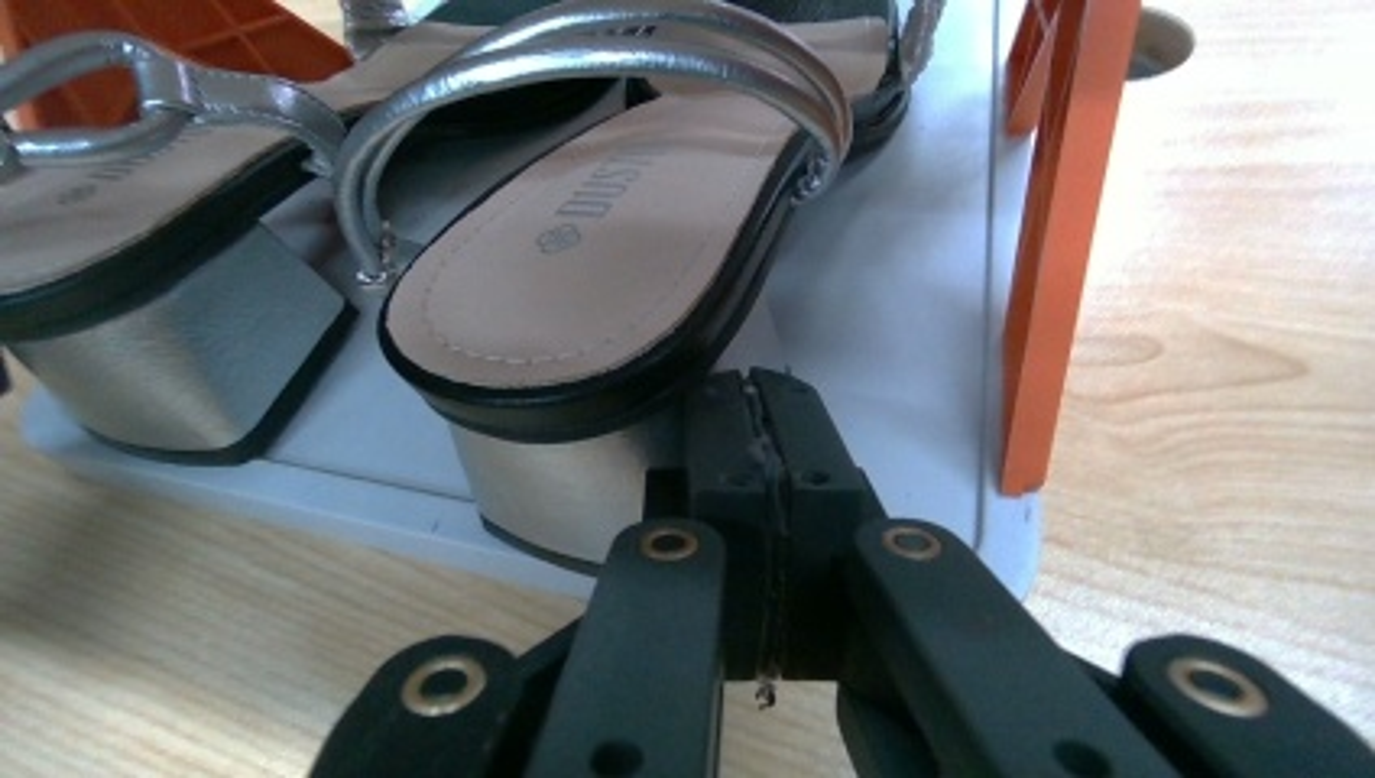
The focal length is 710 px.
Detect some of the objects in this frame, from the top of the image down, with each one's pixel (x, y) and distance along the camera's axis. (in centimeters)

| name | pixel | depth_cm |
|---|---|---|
| silver heeled sandal | [144, 286] | 13.0 |
| orange and white shoe rack | [932, 296] | 15.8 |
| silver heeled sandal | [559, 329] | 10.0 |

